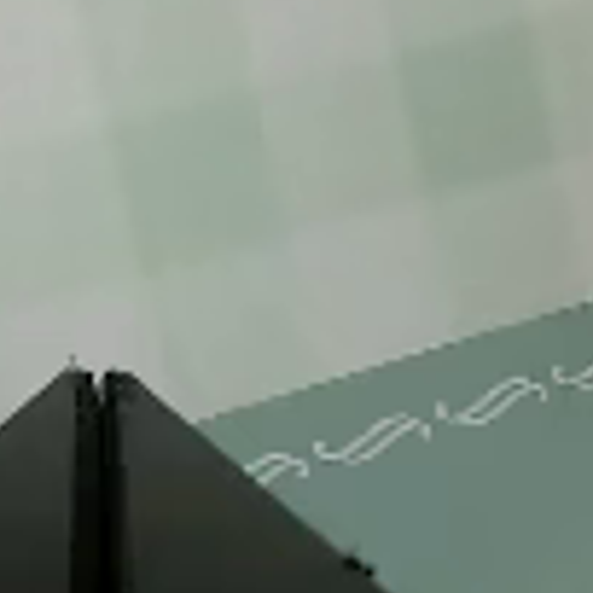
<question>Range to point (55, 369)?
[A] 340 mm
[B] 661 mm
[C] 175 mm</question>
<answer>A</answer>
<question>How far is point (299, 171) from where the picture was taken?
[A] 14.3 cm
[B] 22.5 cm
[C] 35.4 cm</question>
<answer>C</answer>
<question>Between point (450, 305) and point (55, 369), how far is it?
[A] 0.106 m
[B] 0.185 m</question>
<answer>A</answer>
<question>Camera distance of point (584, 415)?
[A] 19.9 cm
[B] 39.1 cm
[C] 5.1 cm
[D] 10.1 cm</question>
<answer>B</answer>
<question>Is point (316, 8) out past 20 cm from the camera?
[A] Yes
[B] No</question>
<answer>A</answer>
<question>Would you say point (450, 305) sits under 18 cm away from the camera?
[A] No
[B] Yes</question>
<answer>A</answer>
